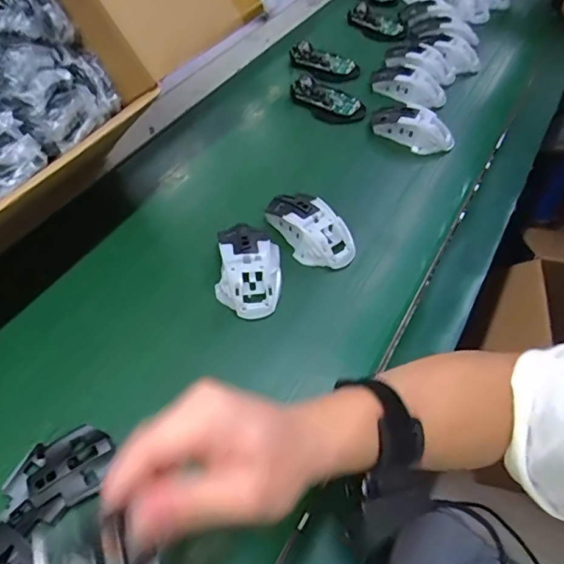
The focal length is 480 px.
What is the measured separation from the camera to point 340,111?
2.243 feet

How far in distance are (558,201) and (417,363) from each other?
1106 millimetres

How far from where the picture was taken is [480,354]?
0.408 metres

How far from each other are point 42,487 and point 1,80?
0.339m

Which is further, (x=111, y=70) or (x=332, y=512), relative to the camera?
(x=111, y=70)

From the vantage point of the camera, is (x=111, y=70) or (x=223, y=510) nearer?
(x=223, y=510)

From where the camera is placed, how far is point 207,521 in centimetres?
24.8

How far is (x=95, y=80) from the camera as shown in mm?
487

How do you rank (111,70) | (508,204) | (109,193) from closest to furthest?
(111,70), (508,204), (109,193)

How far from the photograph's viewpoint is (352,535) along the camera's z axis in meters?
0.344

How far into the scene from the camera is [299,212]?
52.0cm

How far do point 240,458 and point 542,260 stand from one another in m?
0.904

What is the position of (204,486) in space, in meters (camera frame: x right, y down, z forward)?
(-0.040, 0.107, 0.253)

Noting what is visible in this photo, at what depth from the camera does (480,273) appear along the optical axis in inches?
20.30

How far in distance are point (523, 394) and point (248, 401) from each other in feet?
0.696

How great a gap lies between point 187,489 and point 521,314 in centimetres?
93.1

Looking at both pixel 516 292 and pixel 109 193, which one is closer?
pixel 109 193

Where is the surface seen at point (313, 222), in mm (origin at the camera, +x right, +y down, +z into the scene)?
(34, -63, 513)

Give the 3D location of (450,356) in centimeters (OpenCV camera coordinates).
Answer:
(13.9, 6.1, 39.9)

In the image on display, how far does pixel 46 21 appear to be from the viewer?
44.3cm

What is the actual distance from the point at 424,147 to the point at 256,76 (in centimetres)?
63.5

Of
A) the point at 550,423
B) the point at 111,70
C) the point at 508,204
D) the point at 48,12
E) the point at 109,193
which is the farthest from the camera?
the point at 109,193

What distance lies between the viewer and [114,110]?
0.502 metres
